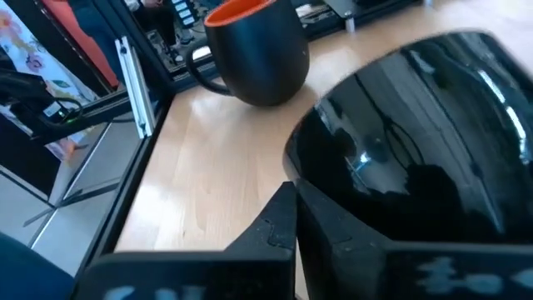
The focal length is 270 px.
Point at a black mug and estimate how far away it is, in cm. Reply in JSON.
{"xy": [256, 41], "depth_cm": 25.1}
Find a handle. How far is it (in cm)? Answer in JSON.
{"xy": [219, 88], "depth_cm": 33.2}
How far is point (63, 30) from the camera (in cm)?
268.7
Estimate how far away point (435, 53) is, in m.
0.090
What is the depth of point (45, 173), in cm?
206.7
